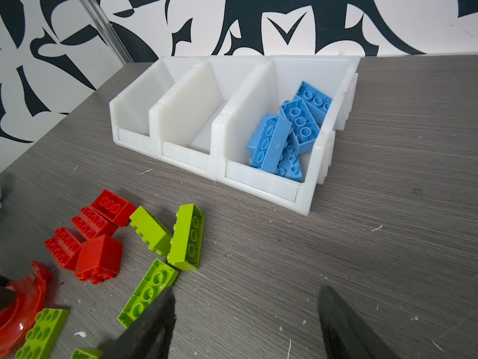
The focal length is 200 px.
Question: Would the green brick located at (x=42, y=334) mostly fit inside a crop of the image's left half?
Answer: Yes.

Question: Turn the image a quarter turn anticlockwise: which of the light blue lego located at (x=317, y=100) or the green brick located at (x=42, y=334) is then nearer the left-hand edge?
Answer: The light blue lego.

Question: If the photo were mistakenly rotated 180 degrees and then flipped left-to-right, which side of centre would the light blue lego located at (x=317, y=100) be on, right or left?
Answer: Right.

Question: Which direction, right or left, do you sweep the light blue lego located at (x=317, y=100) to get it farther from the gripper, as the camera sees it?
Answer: Right.

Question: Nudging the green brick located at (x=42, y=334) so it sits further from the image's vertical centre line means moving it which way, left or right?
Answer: Left.

